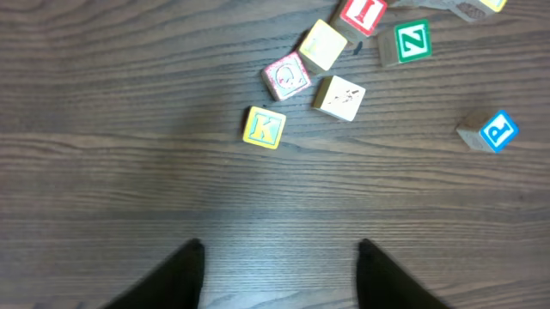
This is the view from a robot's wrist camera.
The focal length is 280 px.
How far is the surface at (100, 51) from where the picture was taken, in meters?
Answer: Close to 0.230 meters.
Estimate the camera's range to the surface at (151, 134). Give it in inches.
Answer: I'd estimate 9.7 inches.
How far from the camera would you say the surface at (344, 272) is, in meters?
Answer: I'd say 0.297 meters.
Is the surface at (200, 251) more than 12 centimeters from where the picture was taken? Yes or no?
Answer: no
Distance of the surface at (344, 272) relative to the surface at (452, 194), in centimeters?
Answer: Around 14.2 centimeters.
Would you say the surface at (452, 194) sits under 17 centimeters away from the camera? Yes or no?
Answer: no
